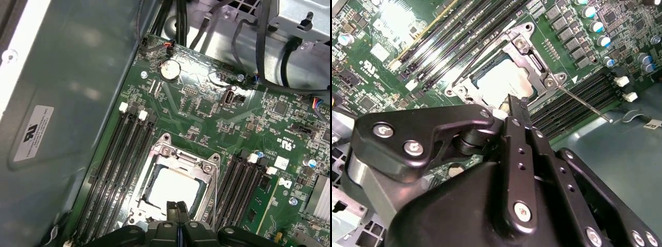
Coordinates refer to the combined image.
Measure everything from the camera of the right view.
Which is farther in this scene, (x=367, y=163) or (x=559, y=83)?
(x=559, y=83)

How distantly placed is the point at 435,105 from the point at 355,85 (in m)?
0.078

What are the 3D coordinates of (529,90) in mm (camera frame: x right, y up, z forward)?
(31, 31, 199)

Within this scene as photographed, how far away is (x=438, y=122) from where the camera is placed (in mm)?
89

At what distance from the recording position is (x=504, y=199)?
0.065 m

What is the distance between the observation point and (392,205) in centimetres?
6.3

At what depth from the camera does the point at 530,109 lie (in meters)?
0.218

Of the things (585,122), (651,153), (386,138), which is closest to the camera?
(386,138)

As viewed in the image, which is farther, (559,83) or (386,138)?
(559,83)

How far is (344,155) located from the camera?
0.253 meters

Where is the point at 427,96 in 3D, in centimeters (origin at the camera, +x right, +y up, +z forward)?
(-6.9, 2.7, 21.0)

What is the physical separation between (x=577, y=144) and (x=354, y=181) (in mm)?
201

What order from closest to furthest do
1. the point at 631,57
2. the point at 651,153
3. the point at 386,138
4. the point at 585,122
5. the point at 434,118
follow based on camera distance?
the point at 386,138, the point at 434,118, the point at 651,153, the point at 631,57, the point at 585,122

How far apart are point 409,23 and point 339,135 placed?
167mm

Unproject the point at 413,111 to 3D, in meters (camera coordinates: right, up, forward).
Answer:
(-0.034, 0.005, 0.086)

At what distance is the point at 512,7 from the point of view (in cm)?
16.9

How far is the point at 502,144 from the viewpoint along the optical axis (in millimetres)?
100

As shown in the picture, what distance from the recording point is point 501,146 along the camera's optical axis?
0.101 m

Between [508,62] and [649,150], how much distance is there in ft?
0.447

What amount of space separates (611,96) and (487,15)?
0.140m

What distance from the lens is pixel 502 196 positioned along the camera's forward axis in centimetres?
6.7

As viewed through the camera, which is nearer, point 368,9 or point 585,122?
point 368,9

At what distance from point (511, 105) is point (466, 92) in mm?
71
